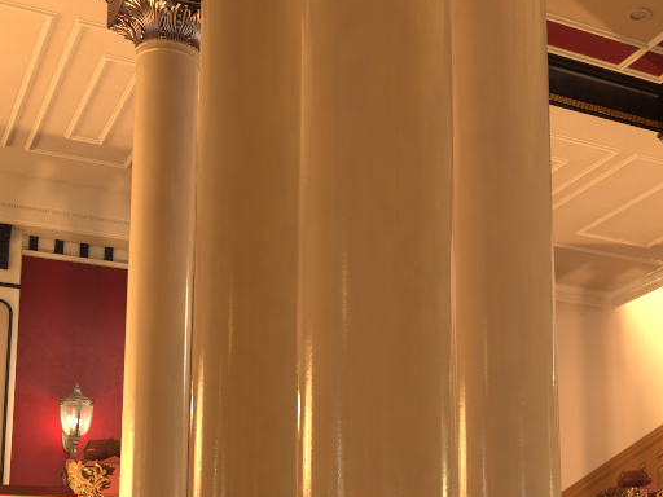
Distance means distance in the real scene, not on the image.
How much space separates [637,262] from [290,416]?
421 inches

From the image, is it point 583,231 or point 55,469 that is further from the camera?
point 583,231

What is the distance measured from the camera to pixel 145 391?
6285 millimetres

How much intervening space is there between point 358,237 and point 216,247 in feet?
2.99

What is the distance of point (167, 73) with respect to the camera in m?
6.92

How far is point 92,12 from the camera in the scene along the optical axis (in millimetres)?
8533

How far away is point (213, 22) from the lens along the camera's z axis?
3.52 metres

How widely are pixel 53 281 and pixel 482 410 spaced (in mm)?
8533

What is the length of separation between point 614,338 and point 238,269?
11594 mm

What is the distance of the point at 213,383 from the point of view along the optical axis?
3.12 m

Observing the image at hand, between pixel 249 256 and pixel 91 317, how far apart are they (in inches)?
333

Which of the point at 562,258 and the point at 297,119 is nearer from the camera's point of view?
the point at 297,119

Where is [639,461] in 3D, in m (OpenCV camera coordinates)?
(3.88, 2.63, 13.64)

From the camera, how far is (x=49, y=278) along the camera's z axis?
11.4m

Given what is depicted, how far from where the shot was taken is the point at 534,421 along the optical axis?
338 centimetres

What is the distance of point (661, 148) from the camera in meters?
10.2

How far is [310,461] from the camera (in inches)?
91.7

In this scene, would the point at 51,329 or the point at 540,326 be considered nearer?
the point at 540,326

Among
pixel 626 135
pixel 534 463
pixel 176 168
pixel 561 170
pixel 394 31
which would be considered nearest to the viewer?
pixel 394 31

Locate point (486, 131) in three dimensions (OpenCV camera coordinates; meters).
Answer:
(0.50, -0.38, 3.71)

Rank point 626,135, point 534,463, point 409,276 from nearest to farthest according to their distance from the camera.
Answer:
point 409,276 → point 534,463 → point 626,135

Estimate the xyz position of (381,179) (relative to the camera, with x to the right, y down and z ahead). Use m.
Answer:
(0.11, -0.14, 2.46)

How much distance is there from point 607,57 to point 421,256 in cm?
657
